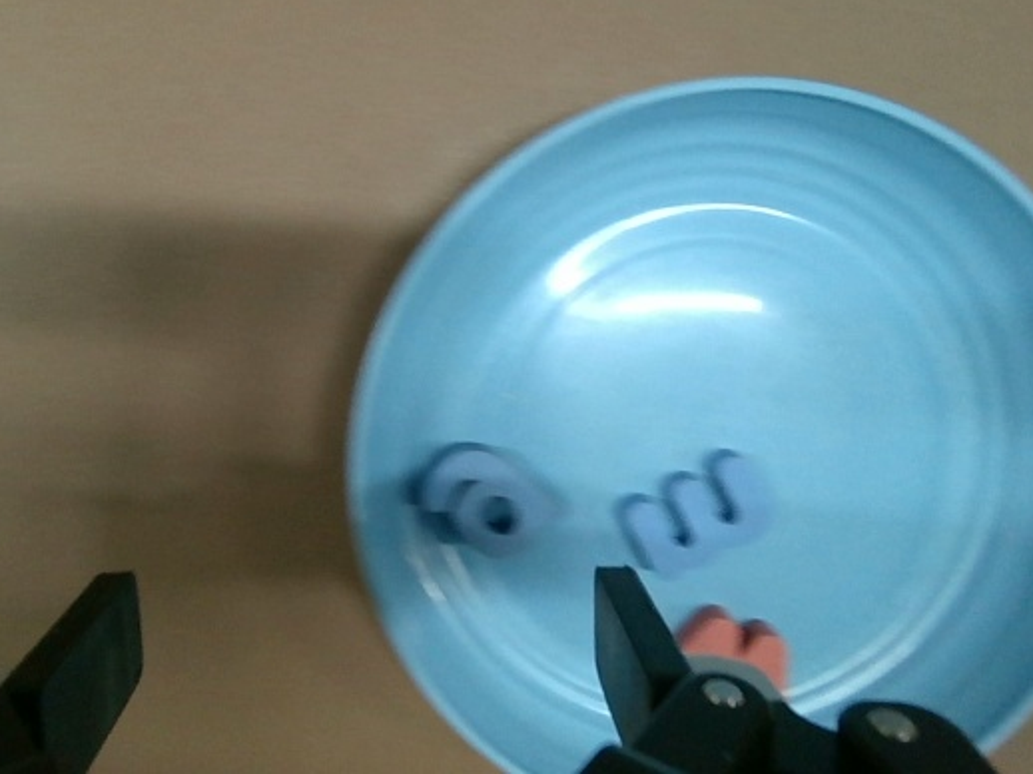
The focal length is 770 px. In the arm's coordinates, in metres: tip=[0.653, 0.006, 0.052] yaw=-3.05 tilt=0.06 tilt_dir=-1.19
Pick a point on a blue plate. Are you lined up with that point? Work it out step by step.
Blue plate: at (894, 318)
Going straight down, the gripper lands at: (378, 520)
Gap right in the picture ≈ 0.141 m
Gap up in the picture ≈ 0.050 m
Picture right, in the arm's axes = (cos(yaw), sin(yaw)) = (cos(-3.05), sin(-3.05)) = (-0.996, -0.091)
Picture up, in the arm's axes = (-sin(yaw), cos(yaw)) = (0.091, -0.996)
Move = gap right · picture right + gap up · picture up = 0.141 · (-0.996, -0.091) + 0.050 · (0.091, -0.996) = (-0.136, -0.063) m
New position = tip + move = (0.653, 0.006) + (-0.136, -0.063) = (0.517, -0.057) m
Length of the move = √((-0.136)² + (-0.063)²) = 0.150 m
Lined up (within 0.02 m)? 0.150 ≥ 0.02, so no
